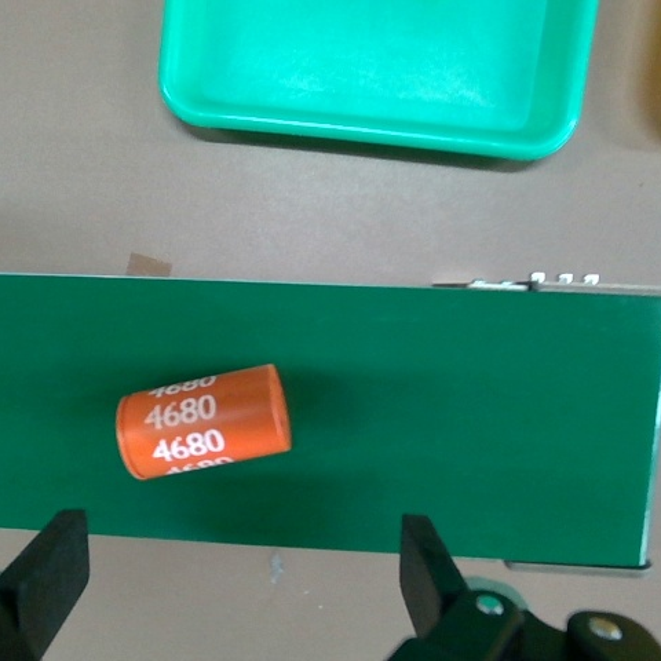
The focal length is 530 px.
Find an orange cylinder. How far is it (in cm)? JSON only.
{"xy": [223, 419], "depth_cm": 24.3}
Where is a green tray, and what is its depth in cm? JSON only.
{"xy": [475, 76], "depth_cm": 33.4}
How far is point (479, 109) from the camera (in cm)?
33.5
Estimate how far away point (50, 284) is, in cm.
29.1
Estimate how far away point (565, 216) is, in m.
0.341
